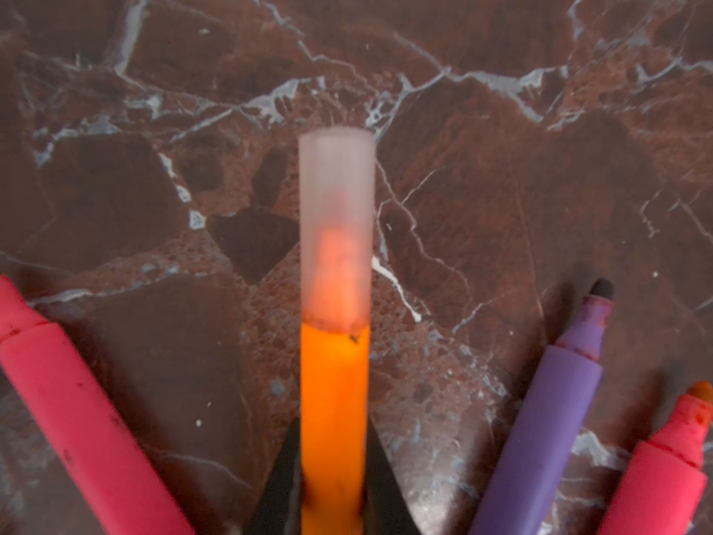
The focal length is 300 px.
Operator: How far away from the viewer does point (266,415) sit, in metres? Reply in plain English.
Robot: The estimated depth of point (266,415) from the camera is 0.096m.
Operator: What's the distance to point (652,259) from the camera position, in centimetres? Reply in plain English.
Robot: In camera coordinates, point (652,259) has a depth of 11.6cm.
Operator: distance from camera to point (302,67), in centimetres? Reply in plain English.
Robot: From the lens, point (302,67) is about 10.4cm away.
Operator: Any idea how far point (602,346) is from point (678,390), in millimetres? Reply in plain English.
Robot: In the real scene, point (602,346) and point (678,390) are separated by 31mm, point to point.
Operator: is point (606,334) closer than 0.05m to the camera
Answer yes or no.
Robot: No
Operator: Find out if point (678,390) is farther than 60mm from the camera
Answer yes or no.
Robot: Yes
